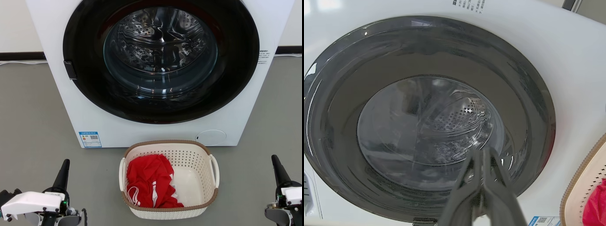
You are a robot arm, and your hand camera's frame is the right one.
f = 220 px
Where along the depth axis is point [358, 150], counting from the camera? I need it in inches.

18.4 in.

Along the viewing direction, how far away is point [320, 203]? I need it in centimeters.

56.7 cm.

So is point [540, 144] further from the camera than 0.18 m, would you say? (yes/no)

Yes.

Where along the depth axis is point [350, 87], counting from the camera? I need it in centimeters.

37.1 cm.

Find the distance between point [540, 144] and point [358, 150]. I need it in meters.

0.381 m.

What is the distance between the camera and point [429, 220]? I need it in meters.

0.551 m.

